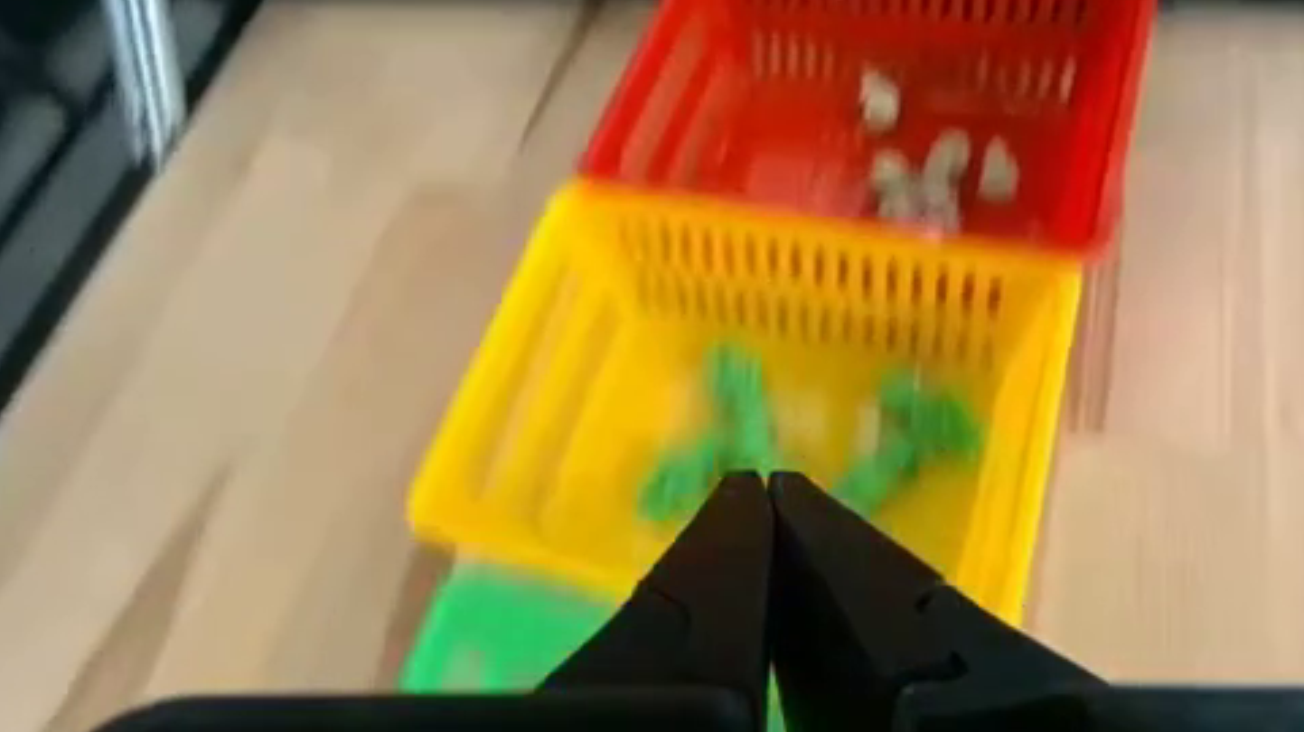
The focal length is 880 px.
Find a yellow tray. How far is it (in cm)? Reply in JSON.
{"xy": [540, 386], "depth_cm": 26.5}
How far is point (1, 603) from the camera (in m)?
0.318
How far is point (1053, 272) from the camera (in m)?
0.223
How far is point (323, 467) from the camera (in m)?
0.312
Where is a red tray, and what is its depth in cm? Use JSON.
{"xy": [703, 33], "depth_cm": 31.1}
